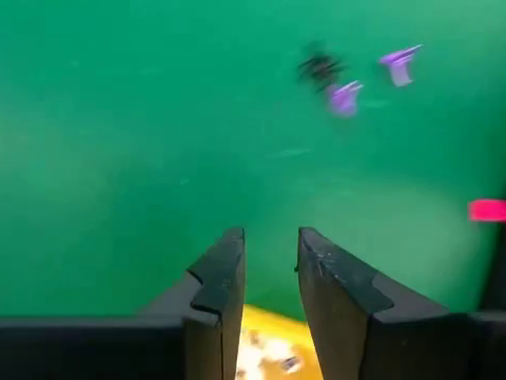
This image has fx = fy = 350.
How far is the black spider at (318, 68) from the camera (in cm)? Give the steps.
True size ≈ 2.4 cm
Edge pixels: (306, 60), (337, 81)
Apparent size = √((337 - 306)² + (81 - 60)²) = 37 px
Distance = focal length · true size / apparent size = 350 · 2.4 / 37 = 22.7 cm
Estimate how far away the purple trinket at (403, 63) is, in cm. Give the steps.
True size ≈ 2.2 cm
Edge pixels: (400, 51), (409, 83)
Apparent size = √((409 - 400)² + (83 - 51)²) = 33 px
Distance = focal length · true size / apparent size = 350 · 2.2 / 33 = 23.3 cm
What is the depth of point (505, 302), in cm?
23.6
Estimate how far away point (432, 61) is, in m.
0.232
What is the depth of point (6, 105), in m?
0.200
